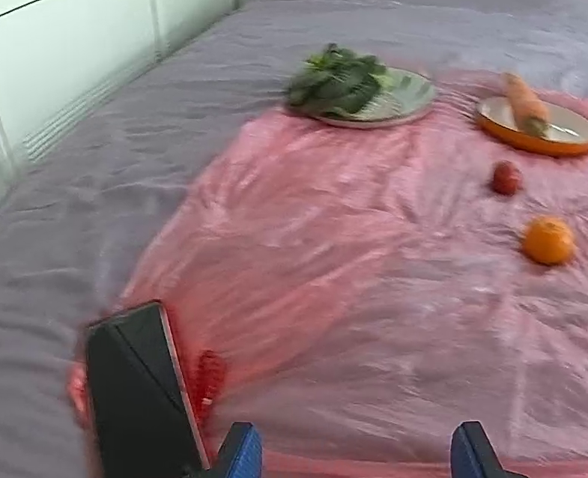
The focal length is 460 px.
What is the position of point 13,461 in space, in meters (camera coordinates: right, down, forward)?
(-0.199, 0.139, 0.245)

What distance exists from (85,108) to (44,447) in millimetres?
1068

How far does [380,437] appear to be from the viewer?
0.24 metres

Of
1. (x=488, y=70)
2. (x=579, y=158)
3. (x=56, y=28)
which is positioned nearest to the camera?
(x=579, y=158)

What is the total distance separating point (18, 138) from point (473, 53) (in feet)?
3.18

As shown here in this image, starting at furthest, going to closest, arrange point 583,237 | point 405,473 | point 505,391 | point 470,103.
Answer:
point 470,103
point 583,237
point 505,391
point 405,473

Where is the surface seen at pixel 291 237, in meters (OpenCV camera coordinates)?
(-0.002, -0.002, 0.378)

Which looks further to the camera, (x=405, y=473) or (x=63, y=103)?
(x=63, y=103)

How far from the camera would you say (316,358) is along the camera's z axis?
0.29 m

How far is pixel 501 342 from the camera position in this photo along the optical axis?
0.28m

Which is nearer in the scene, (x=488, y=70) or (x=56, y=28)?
(x=488, y=70)

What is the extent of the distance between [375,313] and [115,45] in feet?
3.96

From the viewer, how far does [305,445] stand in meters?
0.24

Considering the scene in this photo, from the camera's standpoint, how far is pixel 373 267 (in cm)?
34.6

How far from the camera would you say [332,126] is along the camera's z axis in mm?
562

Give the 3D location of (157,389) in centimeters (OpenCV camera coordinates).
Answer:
(-9.3, 9.6, 28.6)

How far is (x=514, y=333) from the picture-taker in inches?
11.29

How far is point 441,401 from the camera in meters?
0.25

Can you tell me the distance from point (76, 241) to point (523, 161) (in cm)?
49.0

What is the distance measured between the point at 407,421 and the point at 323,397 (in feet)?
0.18

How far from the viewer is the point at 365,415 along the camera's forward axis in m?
0.25

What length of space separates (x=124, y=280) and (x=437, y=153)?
0.34 metres

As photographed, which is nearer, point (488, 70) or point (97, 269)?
point (97, 269)
